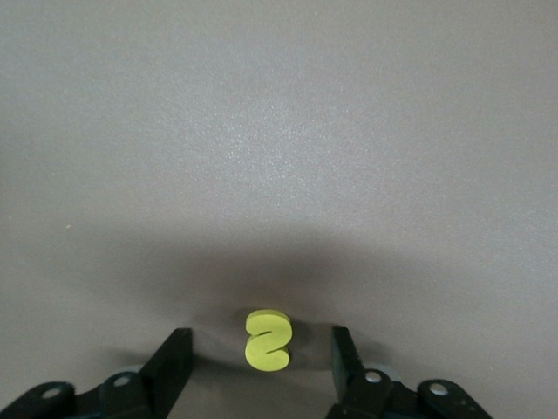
In the wrist camera image, the vertical offset of the yellow letter from the gripper's pointing line is 15 mm up.
I need to move sideways to line up with the yellow letter, and the move is 6 mm to the right.
